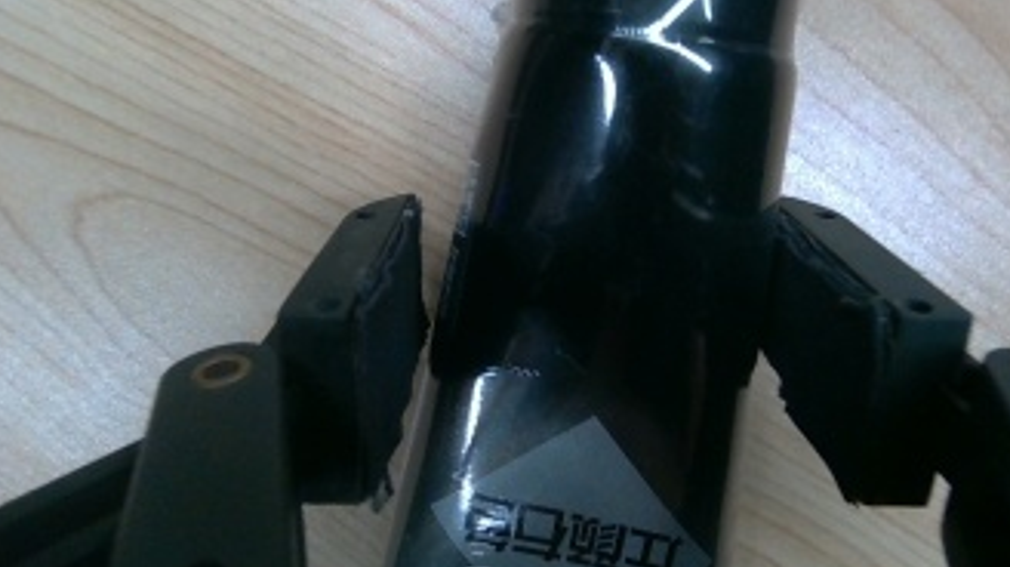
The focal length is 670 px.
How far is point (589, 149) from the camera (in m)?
0.07
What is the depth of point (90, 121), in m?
0.11
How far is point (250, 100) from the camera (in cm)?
11.3
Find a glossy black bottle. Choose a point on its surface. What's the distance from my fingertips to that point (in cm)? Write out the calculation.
Where the fingertips would meet: pixel (581, 245), depth ≈ 11.2 cm
Glossy black bottle: pixel (608, 275), depth ≈ 7.2 cm
Ahead = object depth − fingertip depth = 7.2 − 11.2 = -4.0 cm
Right of the fingertips ≈ 0.0 cm
Down from the fingertips ≈ 0.1 cm
Total distance = √(ahead² + right² + down²) = √((-4.0)² + 0.0² + 0.1²) = 4.0 cm
